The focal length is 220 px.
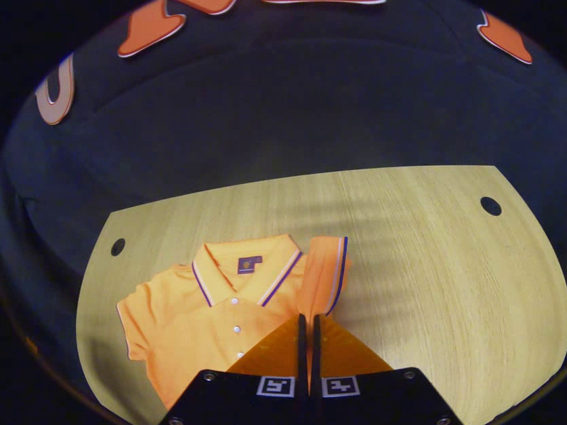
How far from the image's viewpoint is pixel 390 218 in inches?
12.33

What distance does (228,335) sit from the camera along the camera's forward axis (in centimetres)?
23.5

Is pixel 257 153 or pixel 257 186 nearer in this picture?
pixel 257 153

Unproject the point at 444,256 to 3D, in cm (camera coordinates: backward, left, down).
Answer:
(-24.0, -22.8, 6.8)

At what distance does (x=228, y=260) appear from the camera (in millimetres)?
328

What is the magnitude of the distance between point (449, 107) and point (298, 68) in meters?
0.246

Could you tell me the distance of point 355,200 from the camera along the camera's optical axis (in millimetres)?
356

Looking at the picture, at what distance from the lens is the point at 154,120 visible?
0.293 metres

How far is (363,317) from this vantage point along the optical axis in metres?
0.217

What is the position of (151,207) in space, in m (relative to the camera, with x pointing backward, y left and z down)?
(-0.493, 0.346, -0.021)

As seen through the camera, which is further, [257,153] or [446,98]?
[257,153]

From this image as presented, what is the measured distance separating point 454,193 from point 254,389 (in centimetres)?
43.4

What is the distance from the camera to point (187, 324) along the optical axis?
255 millimetres

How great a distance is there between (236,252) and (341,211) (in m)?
0.186

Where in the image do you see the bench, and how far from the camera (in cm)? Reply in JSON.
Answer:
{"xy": [426, 262], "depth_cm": 24.4}

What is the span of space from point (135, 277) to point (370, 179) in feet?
1.681

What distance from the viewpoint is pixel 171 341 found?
9.27 inches

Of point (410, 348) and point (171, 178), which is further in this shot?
point (171, 178)
